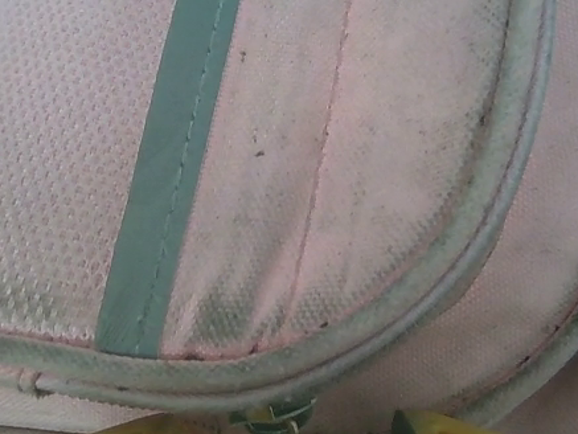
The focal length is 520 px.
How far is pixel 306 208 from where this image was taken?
0.251 feet

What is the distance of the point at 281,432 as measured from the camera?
81mm

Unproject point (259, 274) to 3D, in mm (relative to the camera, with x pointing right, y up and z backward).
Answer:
(-4, -8, -73)

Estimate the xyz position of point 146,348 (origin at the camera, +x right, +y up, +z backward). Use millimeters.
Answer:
(-19, -17, -68)

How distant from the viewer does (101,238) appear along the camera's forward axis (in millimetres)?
72

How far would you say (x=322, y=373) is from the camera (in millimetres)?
71

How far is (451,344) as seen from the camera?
89 mm

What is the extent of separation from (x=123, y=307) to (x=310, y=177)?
0.032 meters

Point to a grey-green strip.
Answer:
[181,132]

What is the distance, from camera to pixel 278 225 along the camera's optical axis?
0.247ft

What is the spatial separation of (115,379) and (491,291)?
6.2cm

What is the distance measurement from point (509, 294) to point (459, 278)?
0.063ft

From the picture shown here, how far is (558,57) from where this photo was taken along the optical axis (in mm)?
96

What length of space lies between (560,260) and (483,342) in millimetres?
19

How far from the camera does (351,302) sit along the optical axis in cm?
7.2
